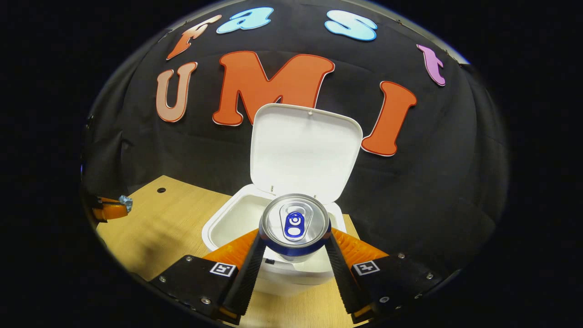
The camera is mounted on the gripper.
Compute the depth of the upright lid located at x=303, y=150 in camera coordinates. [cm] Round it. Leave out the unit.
25

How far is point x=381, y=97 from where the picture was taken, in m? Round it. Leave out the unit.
0.34

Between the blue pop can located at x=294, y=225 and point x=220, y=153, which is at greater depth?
point x=220, y=153

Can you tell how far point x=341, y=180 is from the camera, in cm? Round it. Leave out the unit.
26

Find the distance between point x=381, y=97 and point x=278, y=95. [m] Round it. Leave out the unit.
0.32

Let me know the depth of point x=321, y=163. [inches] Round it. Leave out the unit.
10

